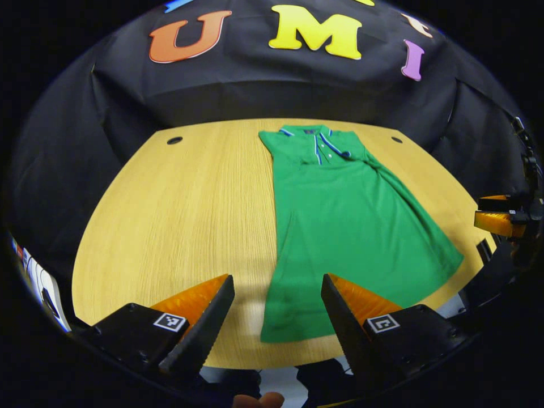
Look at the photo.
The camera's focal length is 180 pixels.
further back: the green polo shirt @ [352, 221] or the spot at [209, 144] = spot at [209, 144]
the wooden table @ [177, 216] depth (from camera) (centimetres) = 26.9
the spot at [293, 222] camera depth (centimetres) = 26.0
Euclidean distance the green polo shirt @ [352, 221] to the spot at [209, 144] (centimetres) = 41.6
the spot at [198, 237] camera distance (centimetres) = 24.1
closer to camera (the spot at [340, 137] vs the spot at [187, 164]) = spot at [187, 164]
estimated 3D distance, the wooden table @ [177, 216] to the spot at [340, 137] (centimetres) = 48.2
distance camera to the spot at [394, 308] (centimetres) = 7.3
